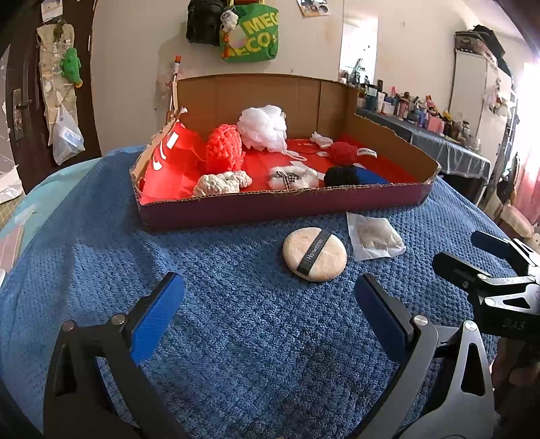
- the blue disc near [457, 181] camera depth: not in frame
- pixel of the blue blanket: [219, 337]
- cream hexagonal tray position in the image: not in this picture
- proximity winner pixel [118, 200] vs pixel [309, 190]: pixel [309, 190]
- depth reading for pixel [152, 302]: 3.0 inches
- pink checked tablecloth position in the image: pink checked tablecloth not found
